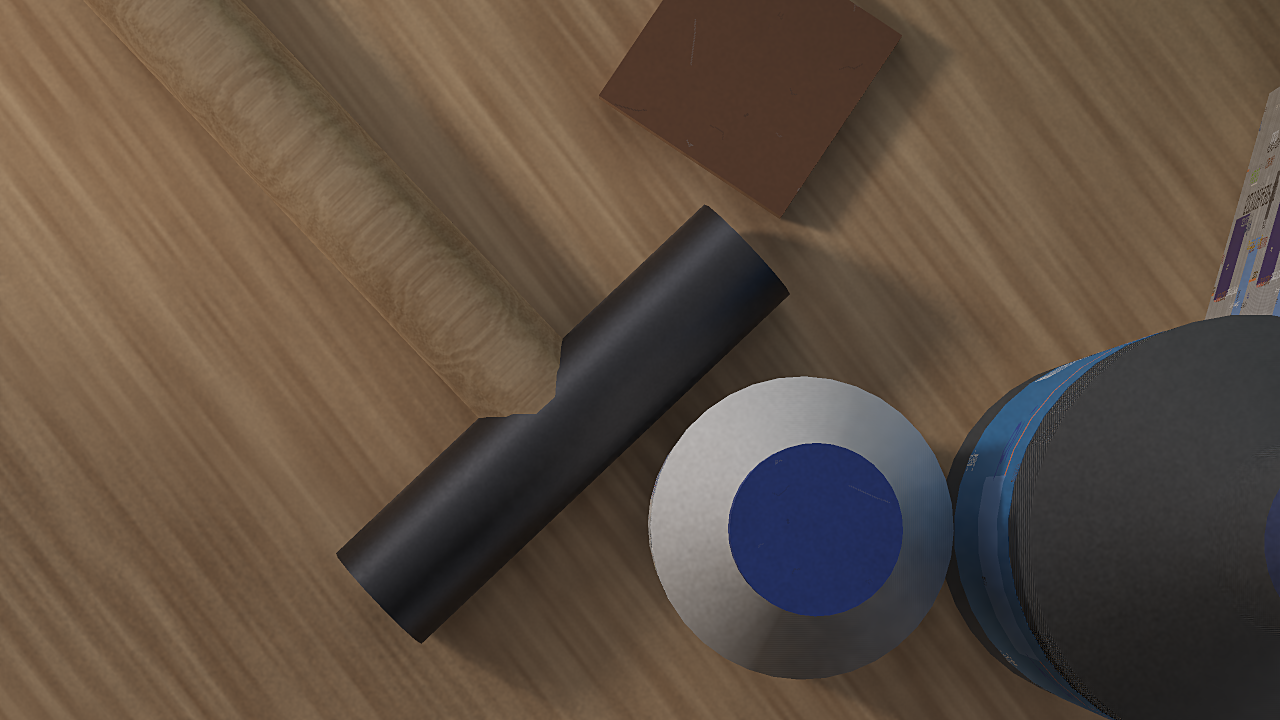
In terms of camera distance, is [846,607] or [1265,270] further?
[1265,270]

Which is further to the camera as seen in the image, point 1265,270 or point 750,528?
point 1265,270

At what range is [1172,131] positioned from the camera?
2.672 feet

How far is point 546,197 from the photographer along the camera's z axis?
81.4cm

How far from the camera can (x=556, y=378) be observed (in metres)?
0.79

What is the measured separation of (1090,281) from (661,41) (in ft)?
0.36

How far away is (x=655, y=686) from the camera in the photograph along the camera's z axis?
2.656 ft

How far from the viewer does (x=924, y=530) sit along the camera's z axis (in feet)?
2.21

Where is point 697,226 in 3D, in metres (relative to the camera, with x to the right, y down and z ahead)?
(0.012, -0.029, 0.792)

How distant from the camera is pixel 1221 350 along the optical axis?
61.3 cm

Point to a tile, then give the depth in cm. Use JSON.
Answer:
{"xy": [751, 85], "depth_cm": 80.8}

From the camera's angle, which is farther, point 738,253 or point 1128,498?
point 738,253

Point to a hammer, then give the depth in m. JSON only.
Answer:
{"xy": [454, 310], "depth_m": 0.787}

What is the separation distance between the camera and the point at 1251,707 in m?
0.60

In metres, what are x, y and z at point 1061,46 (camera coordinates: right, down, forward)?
(0.093, -0.069, 0.815)

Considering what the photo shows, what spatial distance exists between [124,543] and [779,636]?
0.645 ft

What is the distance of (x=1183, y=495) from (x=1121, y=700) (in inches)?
2.02

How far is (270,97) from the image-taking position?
789 millimetres

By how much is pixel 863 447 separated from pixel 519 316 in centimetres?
14.3
